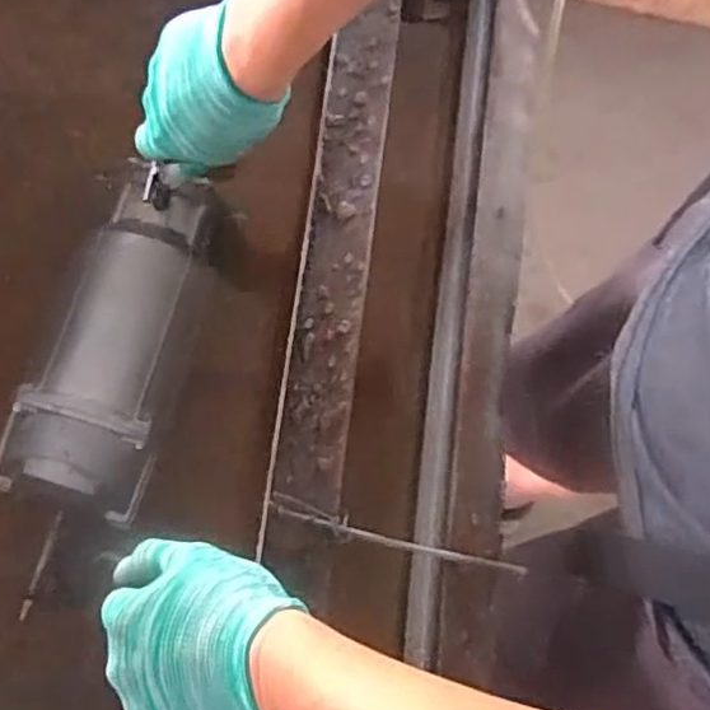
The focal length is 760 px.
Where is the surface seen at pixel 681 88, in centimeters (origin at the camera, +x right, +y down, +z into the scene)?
(62.0, -53.0, 178.3)

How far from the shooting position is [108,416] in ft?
1.818

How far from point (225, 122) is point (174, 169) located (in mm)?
74

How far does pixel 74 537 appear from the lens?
1.880ft

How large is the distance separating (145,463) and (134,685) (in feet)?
0.701

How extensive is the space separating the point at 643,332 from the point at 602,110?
1295mm

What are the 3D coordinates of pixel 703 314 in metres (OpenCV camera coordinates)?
(0.167, -0.017, 0.440)

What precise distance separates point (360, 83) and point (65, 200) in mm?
310

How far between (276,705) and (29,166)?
0.565 m

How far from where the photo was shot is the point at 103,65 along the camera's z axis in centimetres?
70.6

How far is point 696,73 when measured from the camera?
179.9 centimetres

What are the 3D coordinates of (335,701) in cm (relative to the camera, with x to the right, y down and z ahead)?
(-1.1, 14.1, 30.3)

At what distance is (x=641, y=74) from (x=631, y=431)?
145.7 centimetres

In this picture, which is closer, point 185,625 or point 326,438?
point 185,625

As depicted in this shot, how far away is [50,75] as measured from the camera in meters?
0.695

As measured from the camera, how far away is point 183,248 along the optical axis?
2.070 feet

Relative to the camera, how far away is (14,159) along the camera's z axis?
689 mm

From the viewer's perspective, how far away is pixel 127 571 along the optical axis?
16.60 inches

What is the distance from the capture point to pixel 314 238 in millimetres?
535
